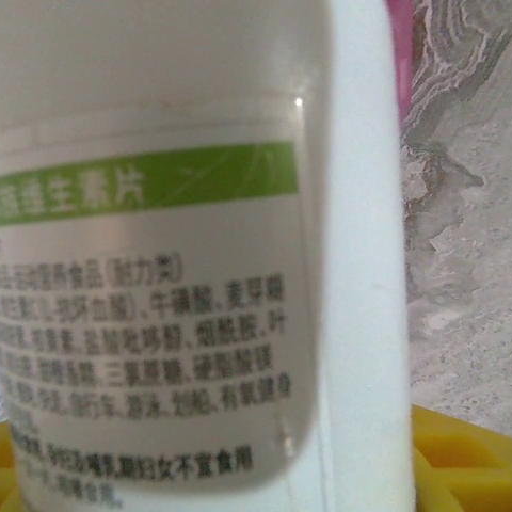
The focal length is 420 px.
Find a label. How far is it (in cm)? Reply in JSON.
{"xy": [141, 261], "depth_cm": 4.3}
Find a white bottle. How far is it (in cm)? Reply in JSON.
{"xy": [179, 165], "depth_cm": 4.2}
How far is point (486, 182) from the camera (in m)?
0.12
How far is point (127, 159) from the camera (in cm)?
4.2
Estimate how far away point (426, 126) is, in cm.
11.2
